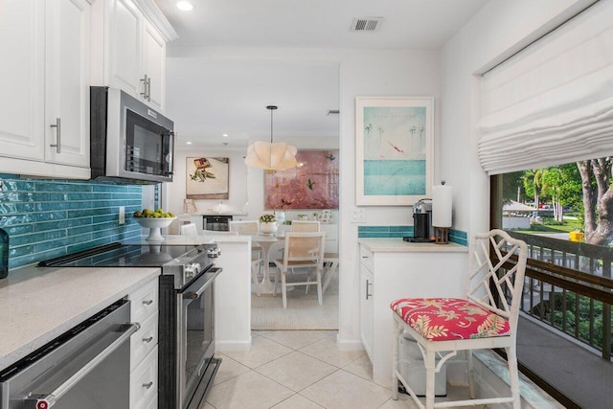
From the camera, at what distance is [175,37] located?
2.46 meters

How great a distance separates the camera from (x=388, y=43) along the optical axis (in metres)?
2.79

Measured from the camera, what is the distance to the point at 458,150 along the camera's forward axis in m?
2.59

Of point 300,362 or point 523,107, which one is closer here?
point 523,107

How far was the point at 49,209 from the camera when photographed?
5.81ft

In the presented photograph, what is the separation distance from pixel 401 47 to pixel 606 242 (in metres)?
2.00

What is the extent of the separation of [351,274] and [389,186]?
0.77m

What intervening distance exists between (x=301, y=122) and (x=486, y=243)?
4.11 meters

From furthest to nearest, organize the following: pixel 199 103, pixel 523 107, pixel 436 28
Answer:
pixel 199 103, pixel 436 28, pixel 523 107

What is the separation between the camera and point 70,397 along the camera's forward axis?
3.21ft

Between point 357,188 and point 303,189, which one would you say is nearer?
point 357,188

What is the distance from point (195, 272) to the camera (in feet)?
6.08

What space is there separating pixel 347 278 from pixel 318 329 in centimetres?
74

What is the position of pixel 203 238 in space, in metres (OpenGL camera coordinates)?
(-0.75, -0.25, -2.66)

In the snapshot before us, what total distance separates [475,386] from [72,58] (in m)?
2.75

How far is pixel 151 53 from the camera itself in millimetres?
2193

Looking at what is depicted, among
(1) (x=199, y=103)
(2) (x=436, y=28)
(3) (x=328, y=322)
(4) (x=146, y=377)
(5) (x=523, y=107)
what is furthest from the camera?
(1) (x=199, y=103)

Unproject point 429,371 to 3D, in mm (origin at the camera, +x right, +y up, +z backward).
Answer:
(585, -792, -1737)

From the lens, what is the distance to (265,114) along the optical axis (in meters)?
5.36

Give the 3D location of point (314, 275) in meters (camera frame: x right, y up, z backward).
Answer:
(0.12, -1.05, -5.39)

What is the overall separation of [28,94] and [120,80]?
0.57 metres

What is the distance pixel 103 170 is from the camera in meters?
1.68

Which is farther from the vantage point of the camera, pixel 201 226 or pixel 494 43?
pixel 201 226
